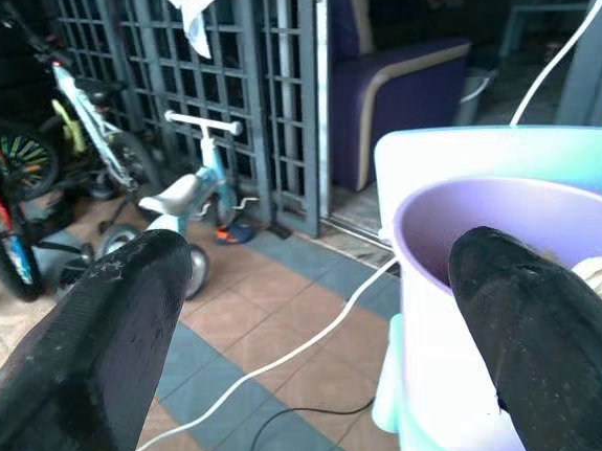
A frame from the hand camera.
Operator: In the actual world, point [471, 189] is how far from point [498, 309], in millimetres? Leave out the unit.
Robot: 624
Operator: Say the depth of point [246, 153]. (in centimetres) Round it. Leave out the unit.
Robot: 160
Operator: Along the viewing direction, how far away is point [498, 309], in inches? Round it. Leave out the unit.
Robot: 3
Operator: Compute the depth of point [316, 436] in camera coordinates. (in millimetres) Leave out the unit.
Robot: 959
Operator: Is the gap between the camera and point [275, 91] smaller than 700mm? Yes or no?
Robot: no
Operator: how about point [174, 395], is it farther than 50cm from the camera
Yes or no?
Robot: yes
